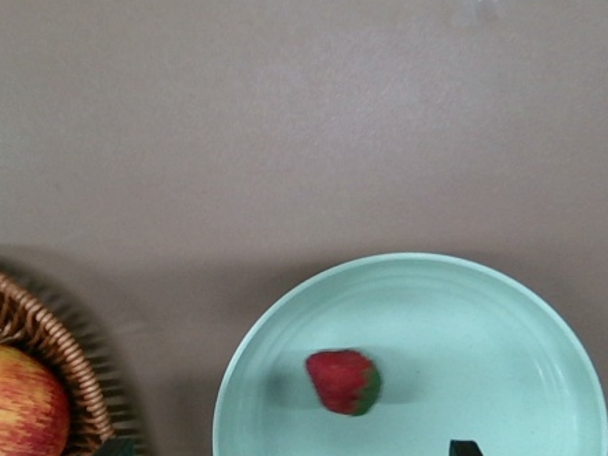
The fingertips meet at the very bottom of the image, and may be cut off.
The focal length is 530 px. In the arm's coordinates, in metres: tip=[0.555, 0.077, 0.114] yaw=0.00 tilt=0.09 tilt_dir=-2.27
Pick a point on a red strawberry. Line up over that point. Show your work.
Red strawberry: pixel (345, 378)
Going straight down, the gripper lands at: (320, 335)
Error right in the image ≈ 0.013 m
Error up in the image ≈ -0.013 m
Image right, in the arm's axes = (cos(yaw), sin(yaw)) = (cos(0.00), sin(0.00)) = (1.000, 0.000)
Image up, in the arm's axes = (-sin(yaw), cos(yaw)) = (0.000, 1.000)
Move = error right * image right + error up * image up = 0.013 * (1.000, 0.000) + (-0.013) * (0.000, 1.000) = (0.013, -0.013) m
New position = tip + move = (0.555, 0.077) + (0.013, -0.013) = (0.568, 0.064) m
Length of the move = sqrt(0.013^2 + (-0.013)^2) = 0.018 m
Already lined up (within 0.02 m)? 0.018 < 0.02, so yes
